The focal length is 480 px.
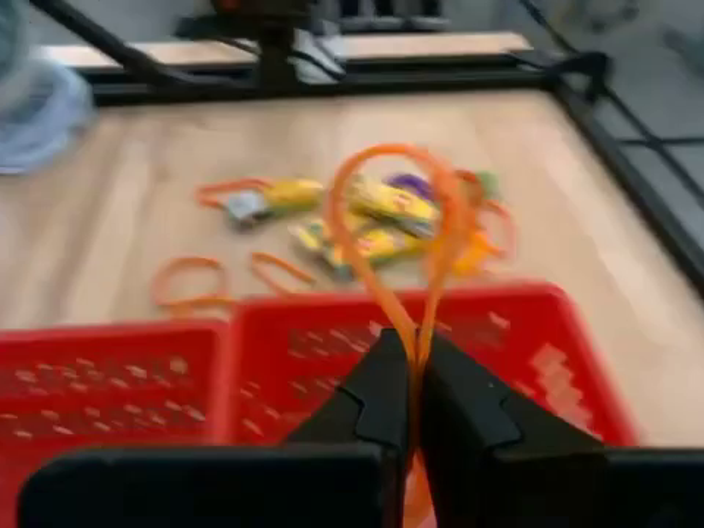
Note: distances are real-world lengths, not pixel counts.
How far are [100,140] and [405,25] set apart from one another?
1.910 m

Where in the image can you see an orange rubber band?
[402,236]

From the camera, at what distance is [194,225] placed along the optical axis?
46.0cm

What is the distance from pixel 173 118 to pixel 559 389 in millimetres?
562

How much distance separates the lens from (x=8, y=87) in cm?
45.3

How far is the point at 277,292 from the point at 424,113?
326 millimetres

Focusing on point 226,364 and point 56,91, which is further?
point 56,91

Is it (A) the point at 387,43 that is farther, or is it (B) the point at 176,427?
(A) the point at 387,43

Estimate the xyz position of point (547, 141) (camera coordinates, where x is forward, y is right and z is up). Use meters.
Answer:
(0.559, 0.234, 0.146)

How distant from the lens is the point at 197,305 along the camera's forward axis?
0.395 m

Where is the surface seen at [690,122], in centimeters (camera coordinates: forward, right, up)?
(225.2, 164.4, 68.8)

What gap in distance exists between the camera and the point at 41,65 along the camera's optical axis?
0.492m

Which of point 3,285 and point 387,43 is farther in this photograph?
point 387,43

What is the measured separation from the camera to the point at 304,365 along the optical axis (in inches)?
6.84

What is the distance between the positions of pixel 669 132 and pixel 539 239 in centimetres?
226.7

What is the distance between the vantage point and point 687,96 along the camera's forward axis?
2.426 meters

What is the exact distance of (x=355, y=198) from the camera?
45.1 centimetres

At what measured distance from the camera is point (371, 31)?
6.872 feet
